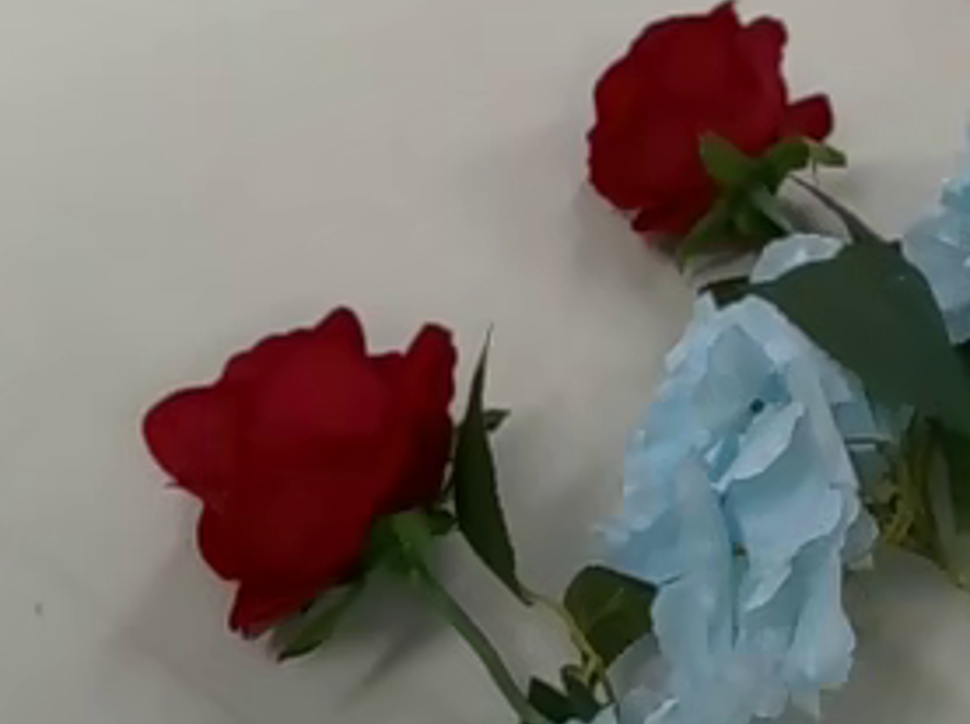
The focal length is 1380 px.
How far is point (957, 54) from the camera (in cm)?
61.3
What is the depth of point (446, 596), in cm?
39.7
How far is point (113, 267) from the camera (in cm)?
44.9
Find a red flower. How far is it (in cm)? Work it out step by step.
Location: (292, 456)
Edge pixels: (201, 522), (453, 370)
Apparent span = √((453 − 201)² + (522 − 370)²) = 294 px
Actual span ≈ 7.7 cm
Depth = focal length × actual span ÷ apparent span = 1380 × 7.7 ÷ 294 = 36.1 cm
